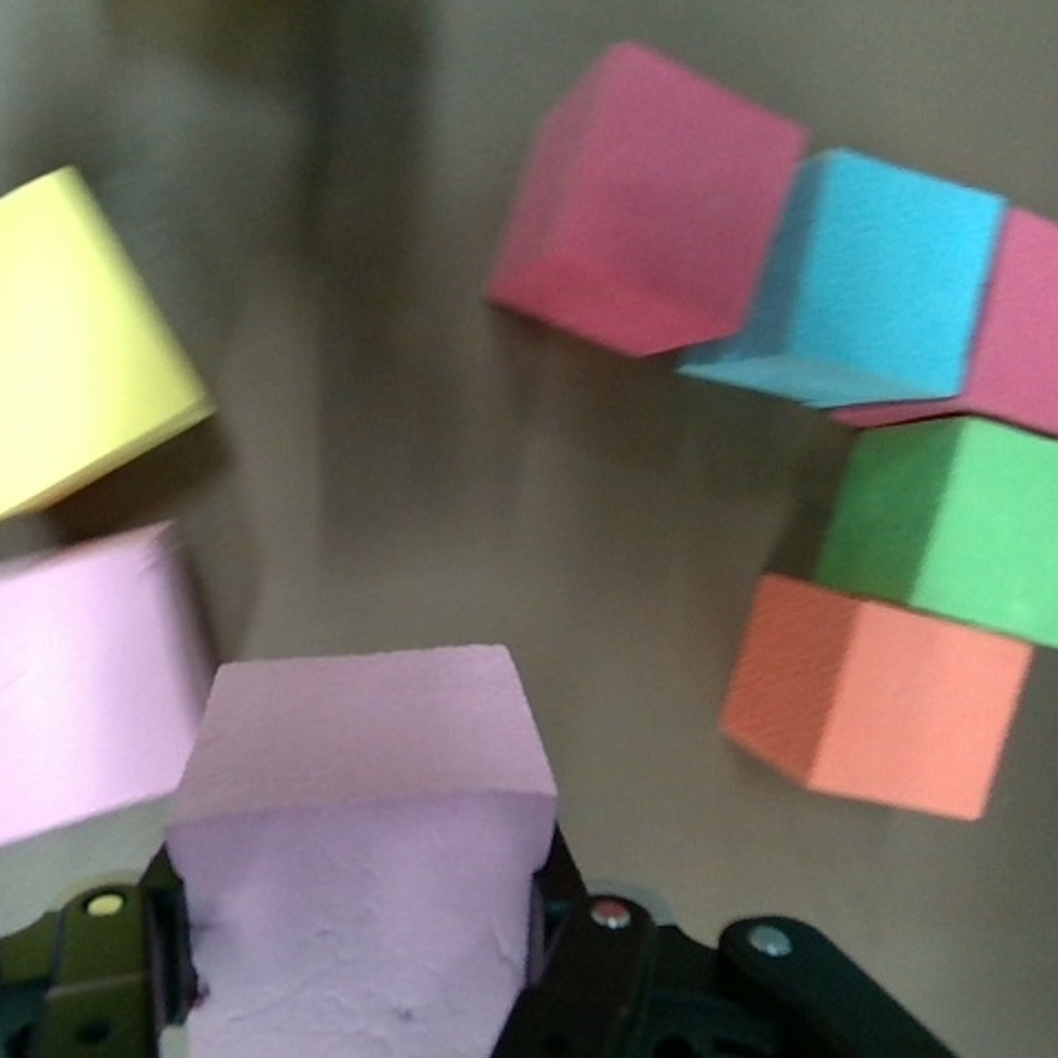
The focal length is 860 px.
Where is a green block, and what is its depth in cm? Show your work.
Position in the image: (970, 519)
Edges: (950, 617), (1002, 425)
Size in the image = √((1002 - 950)² + (617 - 425)²) = 199 px
True size ≈ 6.0 cm
Depth = focal length × true size / size in the image = 860 × 6.0 / 199 = 25.9 cm
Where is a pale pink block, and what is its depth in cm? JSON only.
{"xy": [58, 666], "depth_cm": 20.9}
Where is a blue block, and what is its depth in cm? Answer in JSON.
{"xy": [871, 287], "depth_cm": 24.1}
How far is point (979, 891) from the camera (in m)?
0.348
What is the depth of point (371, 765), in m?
0.134
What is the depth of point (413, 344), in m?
0.278
